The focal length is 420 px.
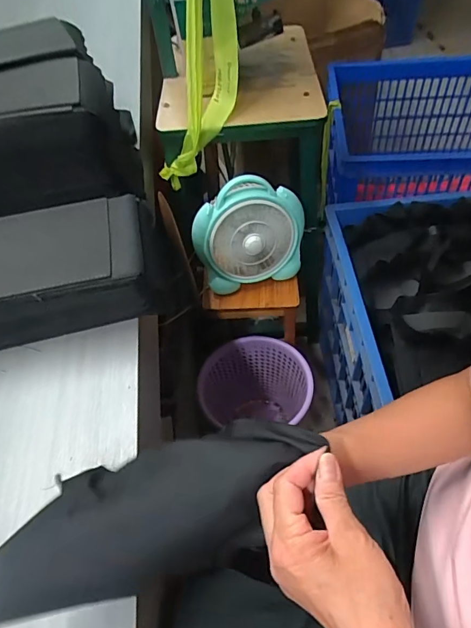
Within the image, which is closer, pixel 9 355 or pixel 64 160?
pixel 9 355

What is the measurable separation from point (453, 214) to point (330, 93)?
79.6 cm

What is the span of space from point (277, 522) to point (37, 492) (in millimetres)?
289

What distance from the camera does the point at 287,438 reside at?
1.079 ft

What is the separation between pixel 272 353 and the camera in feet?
3.57

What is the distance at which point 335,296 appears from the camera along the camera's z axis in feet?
3.65

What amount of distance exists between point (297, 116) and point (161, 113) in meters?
0.27

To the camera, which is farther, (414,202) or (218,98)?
(414,202)

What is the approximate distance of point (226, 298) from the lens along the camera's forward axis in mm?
976

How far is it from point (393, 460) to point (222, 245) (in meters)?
0.63

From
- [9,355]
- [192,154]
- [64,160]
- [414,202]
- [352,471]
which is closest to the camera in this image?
[352,471]

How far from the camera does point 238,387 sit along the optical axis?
120.8 cm

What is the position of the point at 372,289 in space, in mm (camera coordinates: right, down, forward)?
(287, -50, 883)

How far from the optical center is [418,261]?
86.3 cm

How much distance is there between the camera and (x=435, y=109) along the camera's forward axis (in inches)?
62.31

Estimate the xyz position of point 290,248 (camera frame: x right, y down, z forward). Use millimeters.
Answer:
(121, -143, 941)

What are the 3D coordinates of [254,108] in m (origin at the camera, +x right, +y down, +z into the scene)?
(0.038, -0.403, 0.867)

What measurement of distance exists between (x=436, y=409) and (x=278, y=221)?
60.0 centimetres

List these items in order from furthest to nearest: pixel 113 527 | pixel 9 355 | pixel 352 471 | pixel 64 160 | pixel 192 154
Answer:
1. pixel 192 154
2. pixel 64 160
3. pixel 9 355
4. pixel 352 471
5. pixel 113 527

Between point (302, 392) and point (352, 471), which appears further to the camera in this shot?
point (302, 392)

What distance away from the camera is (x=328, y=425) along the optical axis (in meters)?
1.20

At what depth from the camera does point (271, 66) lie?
98.1cm

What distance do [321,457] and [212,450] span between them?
0.08 meters
